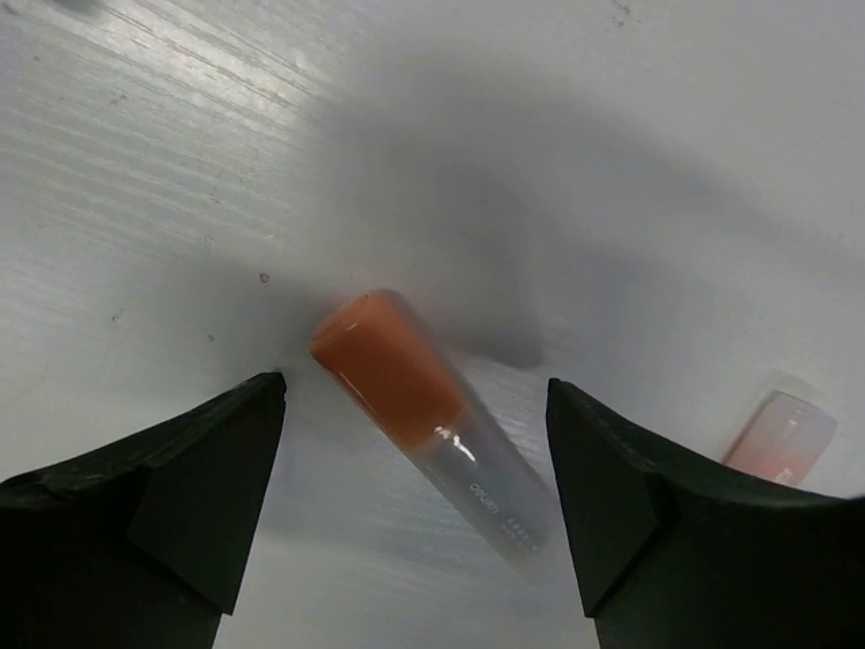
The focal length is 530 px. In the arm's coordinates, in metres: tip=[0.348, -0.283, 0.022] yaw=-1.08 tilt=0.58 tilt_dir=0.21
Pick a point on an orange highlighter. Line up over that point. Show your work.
Orange highlighter: pixel (373, 348)
Where the gripper would land: (410, 388)
Error right in the image ≈ -0.011 m
Error up in the image ≈ 0.016 m
Image right, in the arm's axes = (cos(yaw), sin(yaw)) = (cos(-1.08), sin(-1.08)) = (0.471, -0.882)
Image up, in the arm's axes = (-sin(yaw), cos(yaw)) = (0.882, 0.471)
Move = error right × image right + error up × image up = -0.011 × (0.471, -0.882) + 0.016 × (0.882, 0.471) = (0.009, 0.017) m
New position = tip + move = (0.348, -0.283) + (0.009, 0.017) = (0.357, -0.266) m
Length of the move = √(0.009² + 0.017²) = 0.019 m
Lined up before moving (within 0.02 m)? 0.019 < 0.02, so yes
